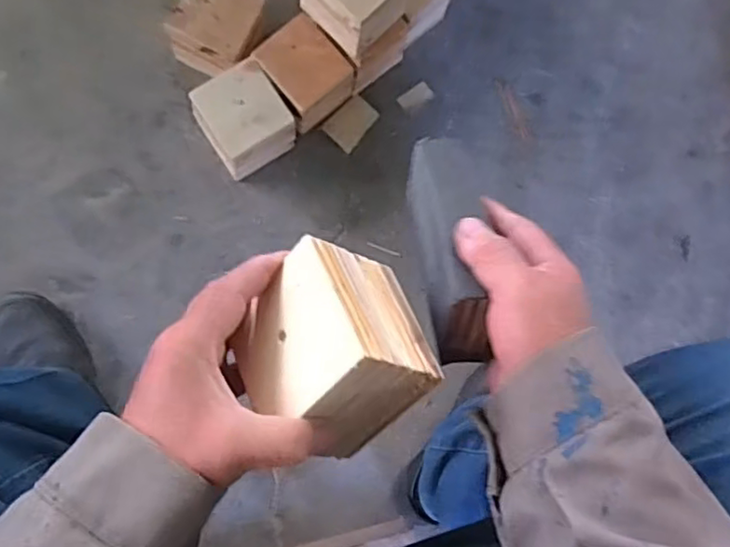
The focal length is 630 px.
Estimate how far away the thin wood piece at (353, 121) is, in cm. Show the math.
Opposite edges: (370, 104), (334, 143)
Physical size ≈ 7.2 cm
Size in the image = √((370 - 334)² + (143 - 104)²) = 53 px
Distance = focal length × physical size / size in the image = 630 × 7.2 / 53 = 85.6 cm
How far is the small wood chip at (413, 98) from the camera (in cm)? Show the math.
Opposite edges: (401, 108), (430, 87)
Physical size ≈ 4.9 cm
Size in the image = √((430 - 401)² + (108 - 87)²) = 36 px
Distance = focal length × physical size / size in the image = 630 × 4.9 / 36 = 85.8 cm
